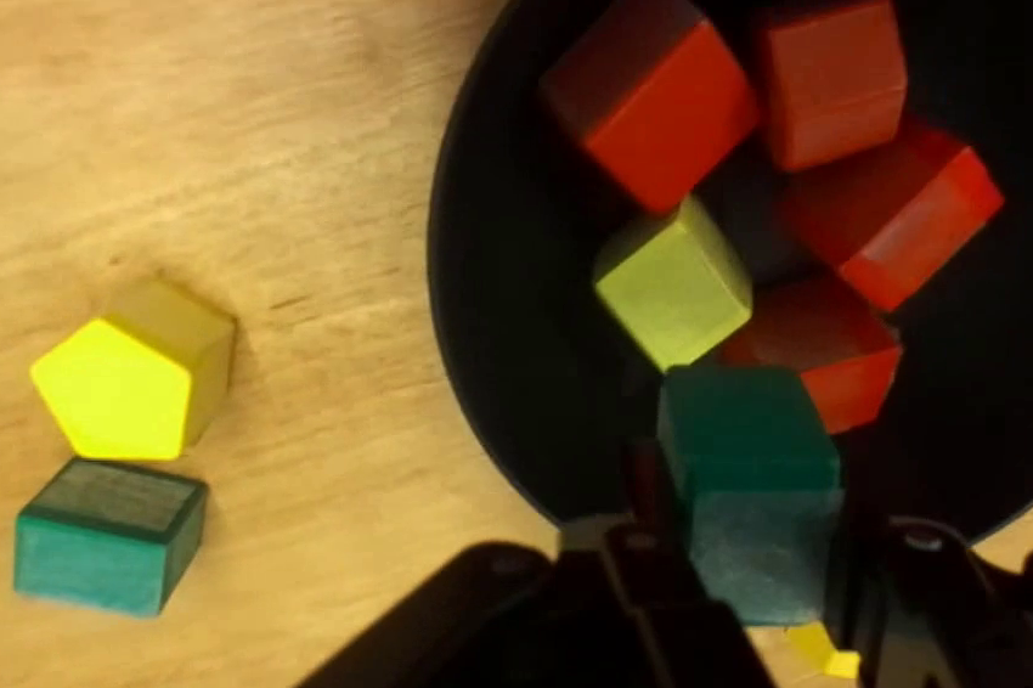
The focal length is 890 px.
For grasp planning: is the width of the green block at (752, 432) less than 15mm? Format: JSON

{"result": false}

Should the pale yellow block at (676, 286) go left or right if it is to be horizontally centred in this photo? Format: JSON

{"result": "left"}

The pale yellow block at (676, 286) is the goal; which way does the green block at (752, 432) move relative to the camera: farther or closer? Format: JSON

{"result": "farther"}

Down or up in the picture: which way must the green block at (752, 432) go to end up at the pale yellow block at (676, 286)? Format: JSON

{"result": "up"}

